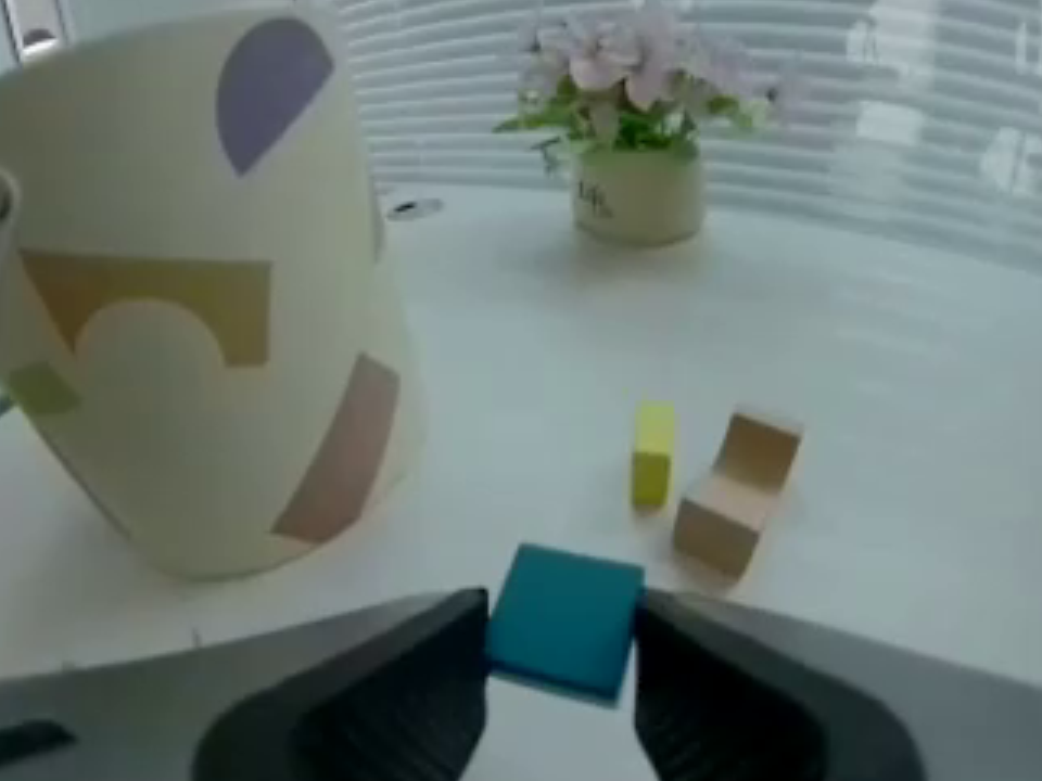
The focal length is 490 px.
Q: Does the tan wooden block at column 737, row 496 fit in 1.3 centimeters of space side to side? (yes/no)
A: no
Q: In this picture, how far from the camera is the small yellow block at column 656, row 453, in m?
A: about 0.182 meters
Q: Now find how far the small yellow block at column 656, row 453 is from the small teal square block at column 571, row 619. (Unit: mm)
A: about 84 millimeters
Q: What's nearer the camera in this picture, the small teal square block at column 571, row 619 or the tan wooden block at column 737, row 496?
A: the small teal square block
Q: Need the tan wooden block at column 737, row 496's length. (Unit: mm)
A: about 62 millimeters
